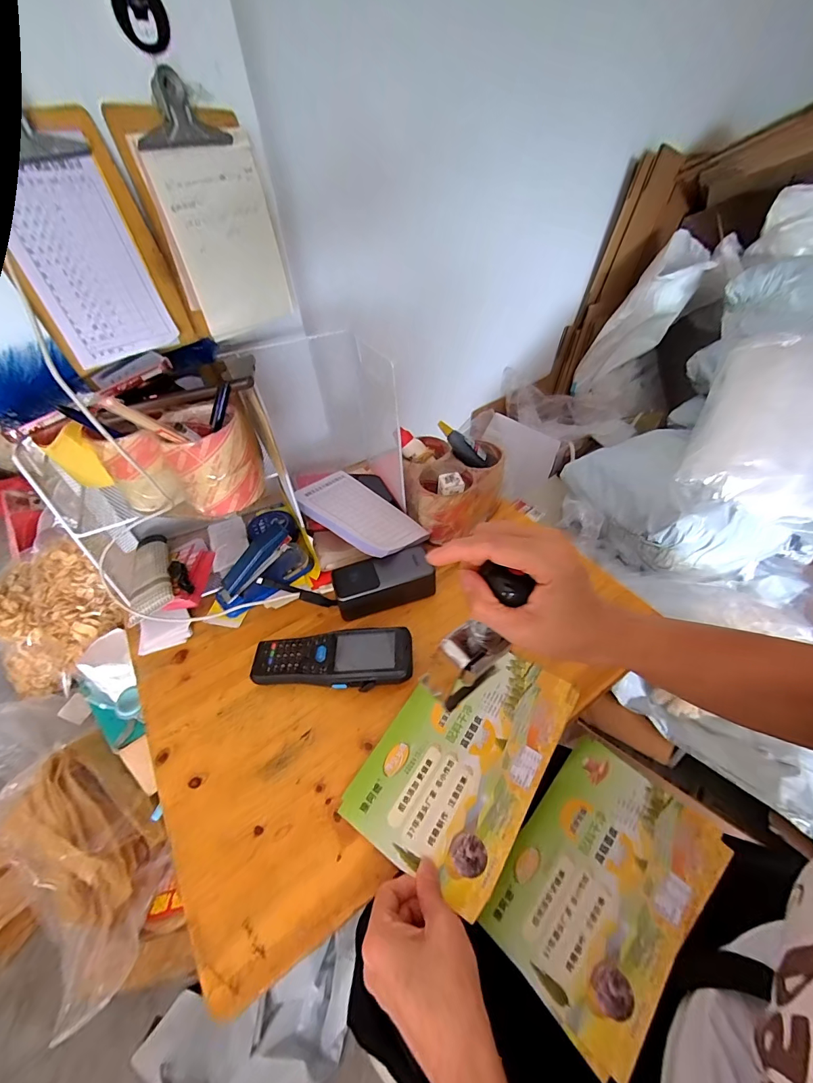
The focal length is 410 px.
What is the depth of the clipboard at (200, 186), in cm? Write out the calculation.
Edge pixels: (158, 65), (275, 333)
Real size ≈ 35.1 cm
Apparent size = √((275 - 158)² + (333 - 65)²) = 292 px
Distance from the camera = focal length × real size / apparent size = 410 × 35.1 / 292 = 49.3 cm
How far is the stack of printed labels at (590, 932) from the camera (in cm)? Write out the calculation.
Edge pixels: (712, 820), (594, 1074)
Real size ≈ 26.7 cm
Apparent size = √((712 - 594)² + (1074 - 820)²) = 280 px
Distance from the camera = focal length × real size / apparent size = 410 × 26.7 / 280 = 39.1 cm
